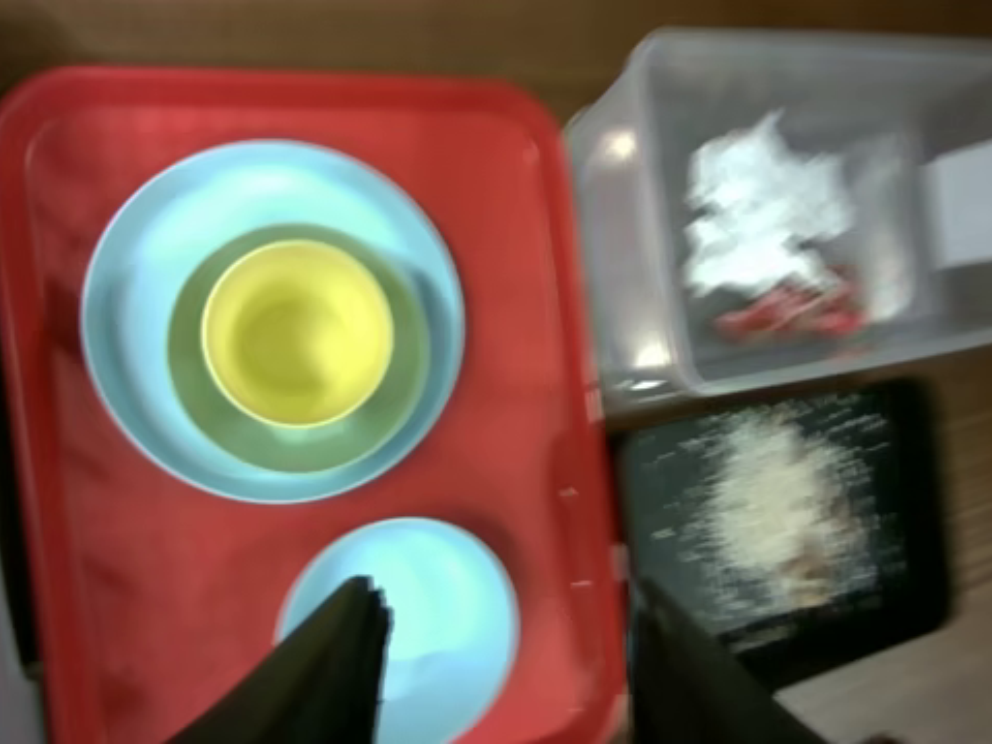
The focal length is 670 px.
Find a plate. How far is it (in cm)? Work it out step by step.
Pixel: (137, 249)
Edges: (81, 322), (463, 322)
Size in the image = 463 − 81 = 382 px
True size ≈ 18.5 cm
Depth = focal length × true size ÷ size in the image = 670 × 18.5 ÷ 382 = 32.4 cm
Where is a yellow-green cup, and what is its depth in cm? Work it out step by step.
Pixel: (296, 333)
Edges: (203, 333), (391, 333)
Size in the image = 391 − 203 = 188 px
True size ≈ 8.1 cm
Depth = focal length × true size ÷ size in the image = 670 × 8.1 ÷ 188 = 28.9 cm
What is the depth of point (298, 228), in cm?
33.1
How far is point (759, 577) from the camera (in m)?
0.459
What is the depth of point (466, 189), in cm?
39.4
